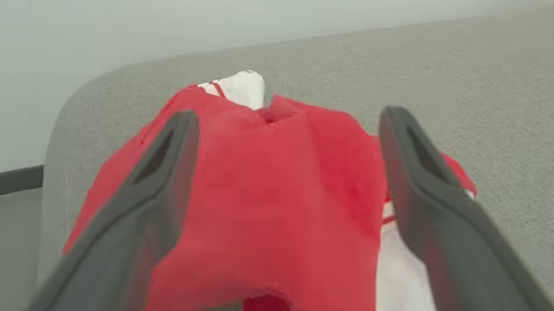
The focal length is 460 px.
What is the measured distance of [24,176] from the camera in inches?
31.74

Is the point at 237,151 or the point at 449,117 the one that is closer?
the point at 237,151

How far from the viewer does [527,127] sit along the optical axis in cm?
39.3

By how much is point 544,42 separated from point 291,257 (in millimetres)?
528

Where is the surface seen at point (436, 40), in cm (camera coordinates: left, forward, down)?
(-18.1, 52.2, -13.2)

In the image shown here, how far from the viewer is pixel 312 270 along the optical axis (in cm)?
14.1

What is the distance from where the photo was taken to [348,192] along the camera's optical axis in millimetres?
191

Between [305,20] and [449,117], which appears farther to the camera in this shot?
[305,20]

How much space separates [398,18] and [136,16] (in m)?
0.463

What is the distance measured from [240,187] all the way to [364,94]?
0.888 feet

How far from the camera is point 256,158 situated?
0.570 ft

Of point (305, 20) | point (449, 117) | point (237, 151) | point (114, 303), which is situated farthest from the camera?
point (305, 20)

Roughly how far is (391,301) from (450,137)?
175 millimetres

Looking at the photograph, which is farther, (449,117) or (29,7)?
(29,7)

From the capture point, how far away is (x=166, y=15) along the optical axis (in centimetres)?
71.8

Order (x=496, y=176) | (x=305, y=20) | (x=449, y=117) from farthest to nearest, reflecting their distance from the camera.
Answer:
(x=305, y=20)
(x=449, y=117)
(x=496, y=176)

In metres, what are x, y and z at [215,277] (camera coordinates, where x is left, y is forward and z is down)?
(0.020, 0.149, 0.039)

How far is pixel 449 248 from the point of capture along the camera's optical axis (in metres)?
0.078

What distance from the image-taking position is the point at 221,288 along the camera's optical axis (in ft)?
0.488

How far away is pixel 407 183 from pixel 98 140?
34.0 centimetres

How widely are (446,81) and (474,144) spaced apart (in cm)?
10.0

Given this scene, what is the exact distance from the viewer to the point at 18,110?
732 millimetres

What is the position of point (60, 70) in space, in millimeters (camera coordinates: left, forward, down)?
(343, 715, -136)
